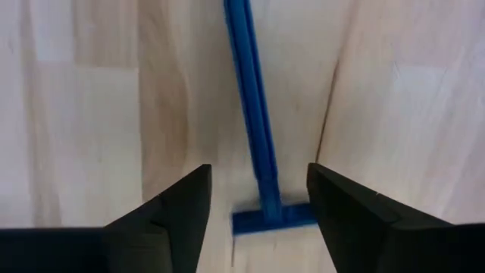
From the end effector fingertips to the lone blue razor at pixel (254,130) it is 2.4cm.
